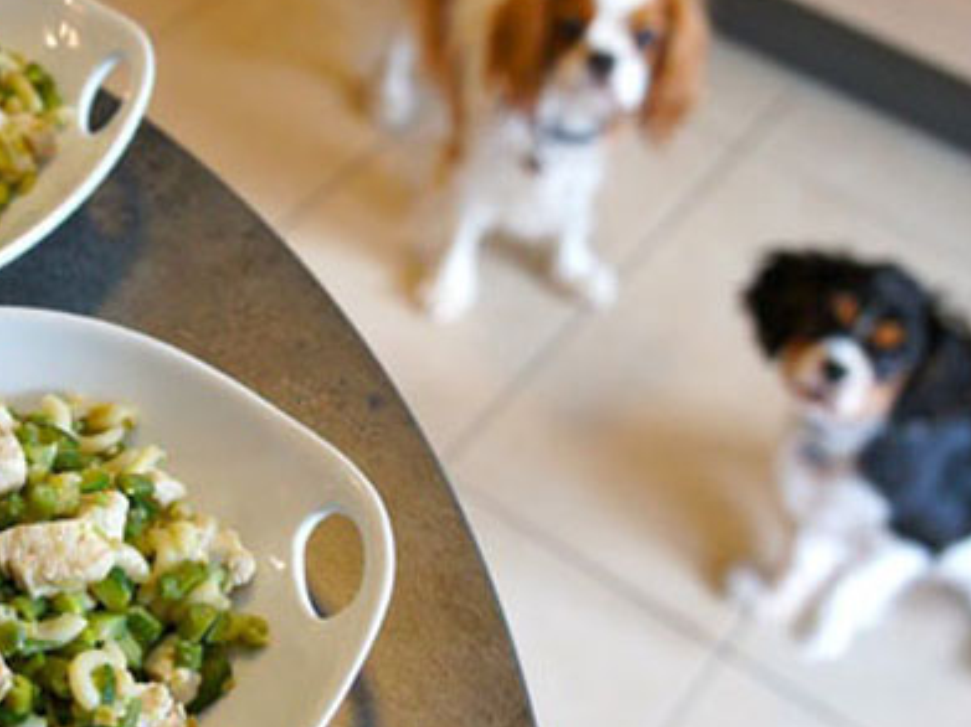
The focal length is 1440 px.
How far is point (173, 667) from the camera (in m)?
0.661
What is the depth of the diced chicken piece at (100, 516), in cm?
67.7
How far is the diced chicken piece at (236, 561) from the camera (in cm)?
70.5
